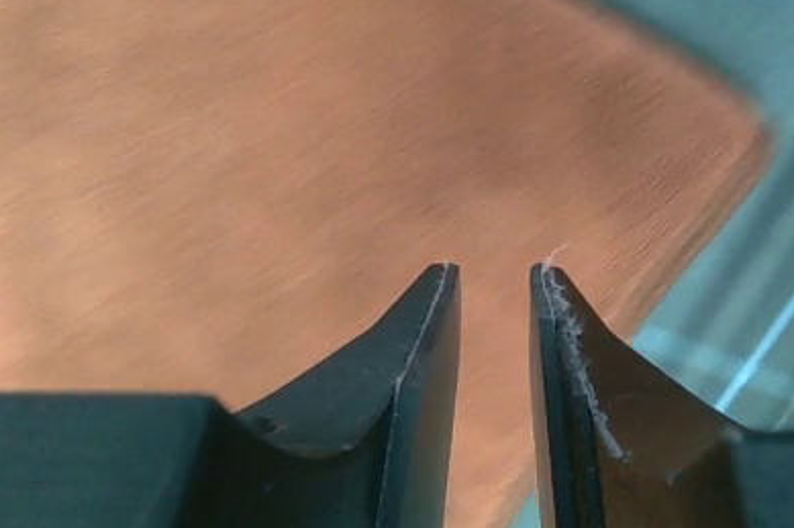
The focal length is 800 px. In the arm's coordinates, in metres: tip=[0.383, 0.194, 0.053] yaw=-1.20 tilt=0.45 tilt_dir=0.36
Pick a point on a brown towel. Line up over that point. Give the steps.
Brown towel: pixel (186, 94)
Going straight down, the gripper lands at: (492, 202)
Offset right in the image ≈ -0.065 m
Offset up in the image ≈ 0.025 m
Image right, in the arm's axes = (cos(yaw), sin(yaw)) = (cos(-1.20), sin(-1.20)) = (0.362, -0.932)
Image up, in the arm's axes = (-sin(yaw), cos(yaw)) = (0.932, 0.362)
Move = offset right × image right + offset up × image up = -0.065 × (0.362, -0.932) + 0.025 × (0.932, 0.362) = (0.000, 0.070) m
Target = tip + move = (0.383, 0.194) + (0.000, 0.070) = (0.383, 0.264) m
Length of the move = √(0.000² + 0.070²) = 0.070 m
Already lined up (within 0.02 m)? 0.070 ≥ 0.02, so no
